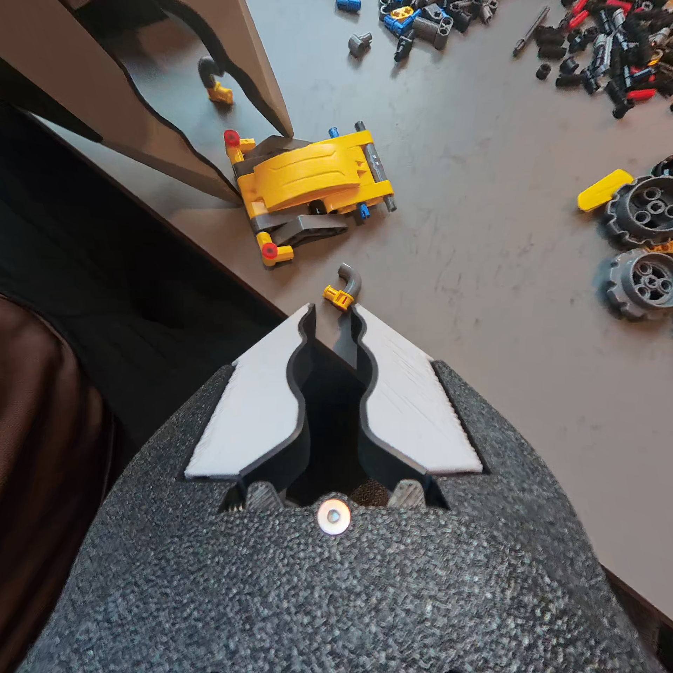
| the yellow connector at (340,295) depth value | 151 millimetres |
| the spot at pixel (209,48) depth value | 119 millimetres |
| the spot at pixel (587,93) depth value | 182 millimetres |
